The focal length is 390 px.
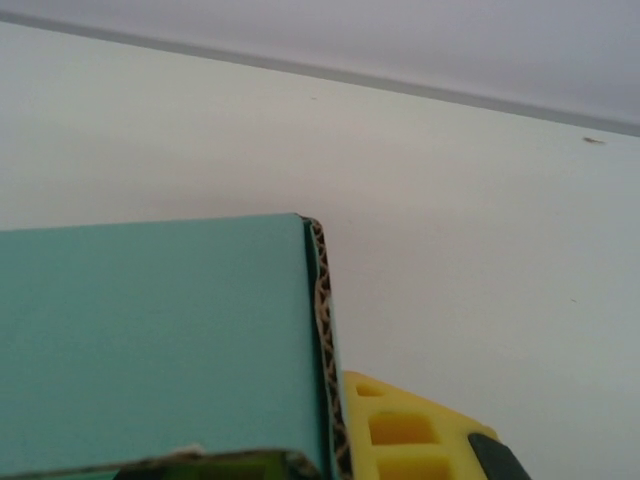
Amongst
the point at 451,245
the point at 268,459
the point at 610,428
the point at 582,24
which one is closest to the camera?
the point at 268,459

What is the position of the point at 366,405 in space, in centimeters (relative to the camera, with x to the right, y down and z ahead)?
(0.8, 3.1, 7.3)

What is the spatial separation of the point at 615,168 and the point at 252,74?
350 mm

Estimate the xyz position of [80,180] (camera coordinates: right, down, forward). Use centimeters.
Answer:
(-19.1, -4.6, 30.6)

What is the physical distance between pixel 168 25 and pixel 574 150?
443mm

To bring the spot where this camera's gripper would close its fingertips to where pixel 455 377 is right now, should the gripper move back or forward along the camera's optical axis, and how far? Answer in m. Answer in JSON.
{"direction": "forward", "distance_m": 0.139}

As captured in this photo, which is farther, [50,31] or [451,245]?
[50,31]

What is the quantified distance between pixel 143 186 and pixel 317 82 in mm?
199

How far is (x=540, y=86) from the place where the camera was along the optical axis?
16.15 inches

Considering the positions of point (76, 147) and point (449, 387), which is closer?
point (449, 387)

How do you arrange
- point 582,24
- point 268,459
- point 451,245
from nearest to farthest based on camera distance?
1. point 268,459
2. point 451,245
3. point 582,24

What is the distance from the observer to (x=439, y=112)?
0.375 metres

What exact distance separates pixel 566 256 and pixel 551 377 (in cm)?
9.6

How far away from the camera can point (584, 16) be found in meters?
0.360

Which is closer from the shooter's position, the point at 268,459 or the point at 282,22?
the point at 268,459

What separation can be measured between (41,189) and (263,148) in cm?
17.6

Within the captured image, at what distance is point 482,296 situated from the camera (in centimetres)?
26.4

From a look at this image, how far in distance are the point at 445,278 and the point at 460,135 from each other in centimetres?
15.5

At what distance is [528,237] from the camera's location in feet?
0.964

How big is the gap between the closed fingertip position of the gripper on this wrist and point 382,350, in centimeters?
15.5

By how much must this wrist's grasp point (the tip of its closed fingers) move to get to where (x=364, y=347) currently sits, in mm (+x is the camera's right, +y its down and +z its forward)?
(25, 31, 147)

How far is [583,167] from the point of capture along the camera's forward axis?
0.340 meters

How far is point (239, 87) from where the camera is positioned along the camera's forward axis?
38.2cm

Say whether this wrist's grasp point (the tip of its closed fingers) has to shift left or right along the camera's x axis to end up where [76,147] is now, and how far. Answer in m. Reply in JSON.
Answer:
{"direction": "left", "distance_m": 0.208}

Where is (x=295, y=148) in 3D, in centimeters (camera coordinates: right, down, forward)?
(-2.3, -7.8, 33.7)

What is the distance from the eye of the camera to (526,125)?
37.0cm

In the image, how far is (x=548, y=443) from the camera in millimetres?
215
